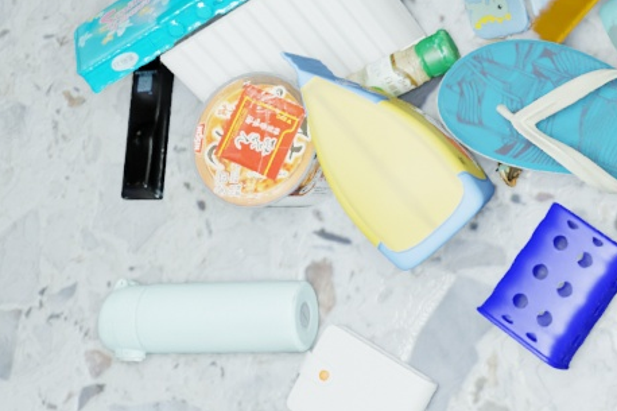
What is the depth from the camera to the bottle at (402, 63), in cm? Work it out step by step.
Edges: (367, 87), (456, 44)
Real size parallel to the image plane ≈ 9.3 cm
Size in pixels = √((456 − 367)² + (87 − 44)²) = 99 px
Focal length ≈ 1240 px
Depth = focal length × real size ÷ size in pixels = 1240 × 9.3 ÷ 99 = 116.5 cm
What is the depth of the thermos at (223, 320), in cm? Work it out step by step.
Edges: (98, 322), (320, 319)
Real size parallel to the image plane ≈ 20.8 cm
Size in pixels = √((320 − 98)² + (322 − 319)²) = 222 px
Depth = focal length × real size ÷ size in pixels = 1240 × 20.8 ÷ 222 = 116.2 cm
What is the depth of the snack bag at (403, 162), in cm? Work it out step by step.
Edges: (286, 53), (452, 235)
Real size parallel to the image plane ≈ 21.3 cm
Size in pixels = √((452 − 286)² + (235 − 53)²) = 246 px
Depth = focal length × real size ÷ size in pixels = 1240 × 21.3 ÷ 246 = 107.4 cm
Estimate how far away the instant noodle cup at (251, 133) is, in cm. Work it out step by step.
Edges: (258, 74), (258, 206)
Real size parallel to the image plane ≈ 12.1 cm
Size in pixels = 206 − 74 = 132 px
Depth = focal length × real size ÷ size in pixels = 1240 × 12.1 ÷ 132 = 113.7 cm
